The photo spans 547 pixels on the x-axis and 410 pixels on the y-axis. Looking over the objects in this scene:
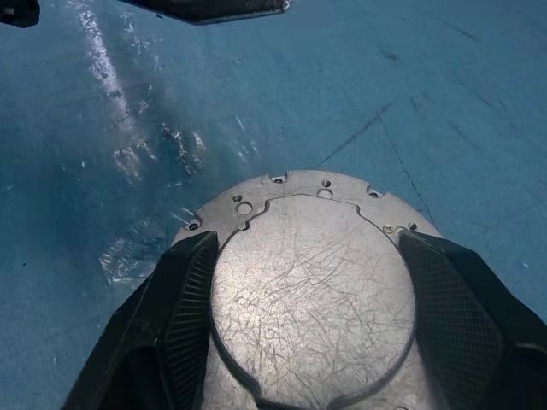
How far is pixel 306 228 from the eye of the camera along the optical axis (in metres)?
0.100

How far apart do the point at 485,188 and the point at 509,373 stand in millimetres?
144

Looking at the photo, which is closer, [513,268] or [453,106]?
[513,268]

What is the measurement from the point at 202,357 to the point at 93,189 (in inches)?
4.38

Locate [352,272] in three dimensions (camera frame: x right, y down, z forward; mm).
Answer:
(23, 18, 92)

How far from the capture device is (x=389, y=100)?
202 millimetres

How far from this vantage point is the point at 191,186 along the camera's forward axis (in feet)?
0.540

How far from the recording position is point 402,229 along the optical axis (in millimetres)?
104

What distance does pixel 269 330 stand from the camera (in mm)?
83

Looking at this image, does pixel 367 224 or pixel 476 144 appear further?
pixel 476 144

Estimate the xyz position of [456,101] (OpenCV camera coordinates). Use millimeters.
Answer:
(117, -65, 207)

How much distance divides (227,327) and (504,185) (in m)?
0.173

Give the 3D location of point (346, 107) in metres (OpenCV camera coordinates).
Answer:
(0.046, -0.058, 0.197)

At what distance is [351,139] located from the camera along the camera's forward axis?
18.7cm

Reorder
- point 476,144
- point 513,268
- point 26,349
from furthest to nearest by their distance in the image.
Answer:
point 476,144 > point 513,268 > point 26,349

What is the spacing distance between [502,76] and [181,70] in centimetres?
20.9

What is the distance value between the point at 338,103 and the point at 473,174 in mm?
84

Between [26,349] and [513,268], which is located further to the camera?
[513,268]

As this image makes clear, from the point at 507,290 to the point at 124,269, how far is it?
0.134 m

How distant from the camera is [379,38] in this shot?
0.748 feet

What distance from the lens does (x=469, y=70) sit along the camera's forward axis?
22.2 centimetres

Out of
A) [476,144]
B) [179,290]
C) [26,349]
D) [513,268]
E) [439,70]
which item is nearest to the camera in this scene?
[179,290]

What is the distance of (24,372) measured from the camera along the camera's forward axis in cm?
12.2
